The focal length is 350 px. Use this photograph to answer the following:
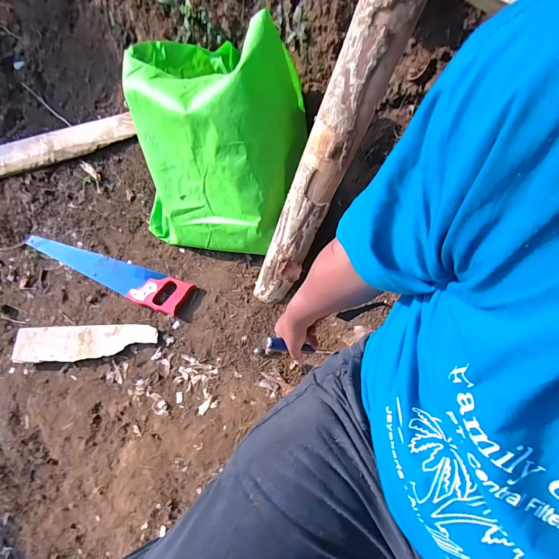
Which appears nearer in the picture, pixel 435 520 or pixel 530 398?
pixel 530 398

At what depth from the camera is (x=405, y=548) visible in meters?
0.325

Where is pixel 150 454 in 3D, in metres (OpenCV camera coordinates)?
(-0.290, 0.397, 0.757)

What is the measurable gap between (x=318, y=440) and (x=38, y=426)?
2.618 feet

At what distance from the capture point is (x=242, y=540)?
0.306 meters

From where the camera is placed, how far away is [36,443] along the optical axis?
0.823 metres

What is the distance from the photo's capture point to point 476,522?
0.757 feet

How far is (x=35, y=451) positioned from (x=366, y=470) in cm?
85.7

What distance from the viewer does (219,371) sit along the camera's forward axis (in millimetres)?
798

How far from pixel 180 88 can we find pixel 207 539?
748 millimetres

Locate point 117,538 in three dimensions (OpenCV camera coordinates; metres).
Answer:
(-0.363, 0.583, 0.738)

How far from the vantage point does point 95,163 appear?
1013 mm

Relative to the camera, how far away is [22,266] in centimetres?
94.5

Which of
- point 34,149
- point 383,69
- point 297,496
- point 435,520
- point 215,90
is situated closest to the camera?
point 435,520

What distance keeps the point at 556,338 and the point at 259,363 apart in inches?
27.30

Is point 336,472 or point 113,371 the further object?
point 113,371

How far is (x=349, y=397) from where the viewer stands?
39.7cm

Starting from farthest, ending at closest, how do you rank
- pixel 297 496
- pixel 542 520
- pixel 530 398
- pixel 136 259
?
pixel 136 259 → pixel 297 496 → pixel 542 520 → pixel 530 398

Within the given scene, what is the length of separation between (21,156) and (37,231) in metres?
0.239

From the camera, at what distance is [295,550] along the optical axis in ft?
1.004

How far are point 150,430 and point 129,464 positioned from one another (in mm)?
83

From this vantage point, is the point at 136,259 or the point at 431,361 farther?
the point at 136,259

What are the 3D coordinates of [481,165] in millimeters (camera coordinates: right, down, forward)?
(88, -49, 156)
